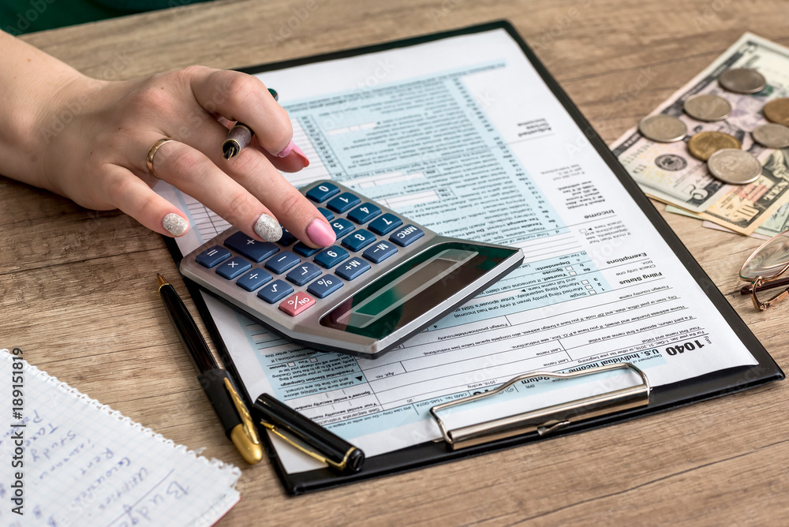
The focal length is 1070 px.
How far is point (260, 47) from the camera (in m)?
0.74
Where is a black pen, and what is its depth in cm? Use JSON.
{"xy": [213, 379], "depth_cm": 48.9}
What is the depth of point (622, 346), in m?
0.52
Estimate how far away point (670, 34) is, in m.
0.76
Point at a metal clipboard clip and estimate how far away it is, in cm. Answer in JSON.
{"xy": [544, 414], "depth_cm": 48.1}
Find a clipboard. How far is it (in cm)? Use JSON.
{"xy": [577, 409], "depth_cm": 48.4}
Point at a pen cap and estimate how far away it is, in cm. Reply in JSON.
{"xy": [308, 431], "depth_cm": 46.9}
